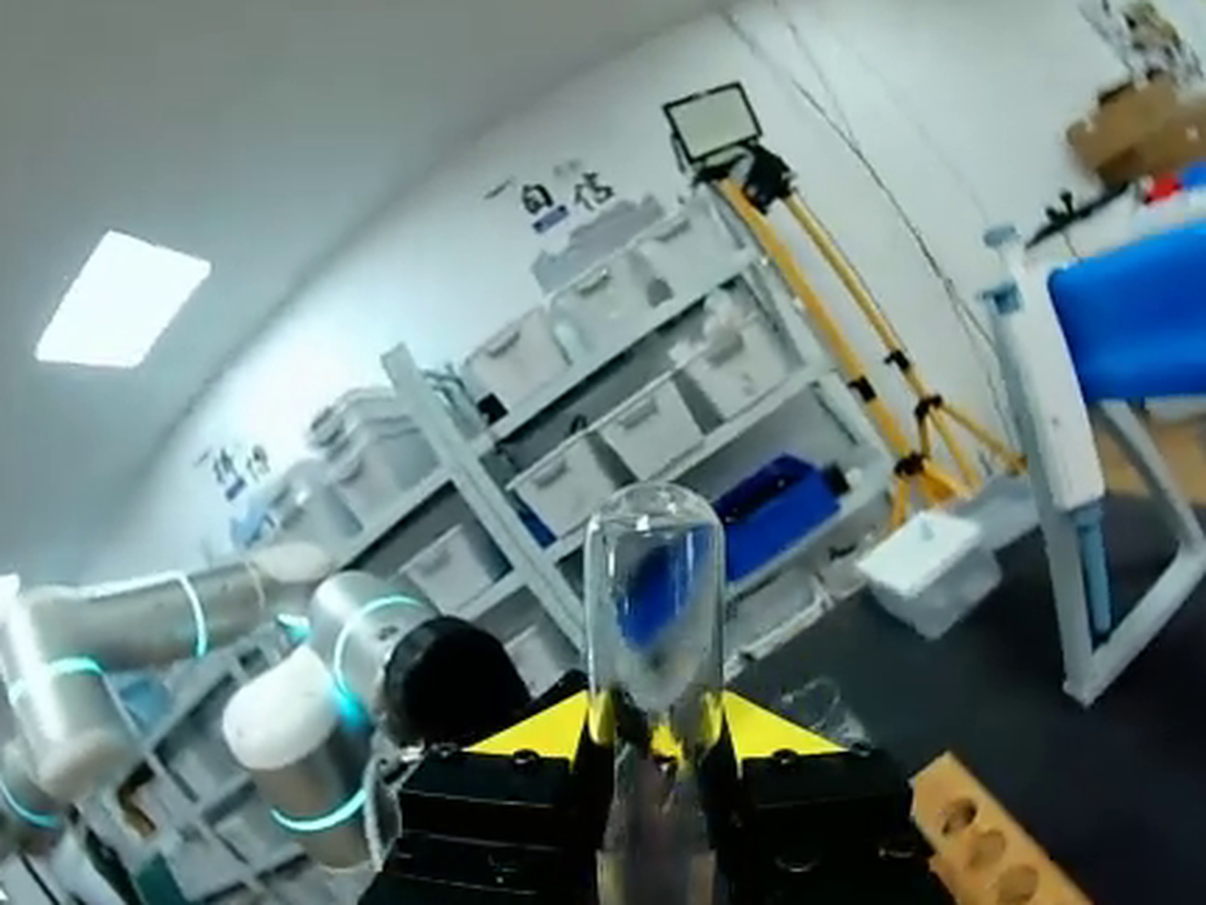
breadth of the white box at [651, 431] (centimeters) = 24.9
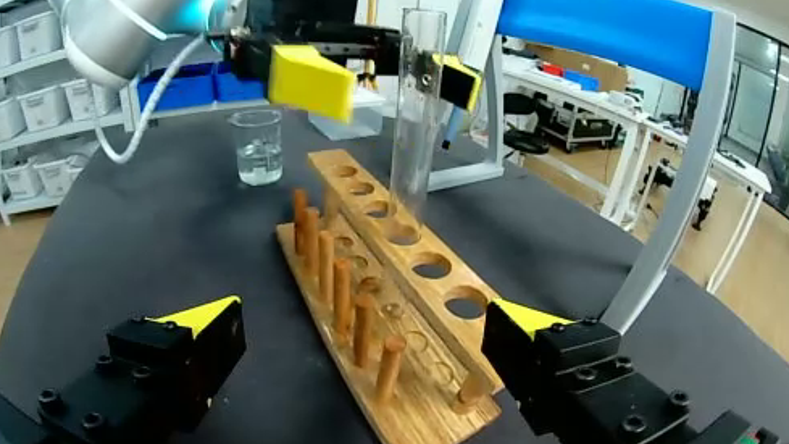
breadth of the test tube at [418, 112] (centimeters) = 2.1
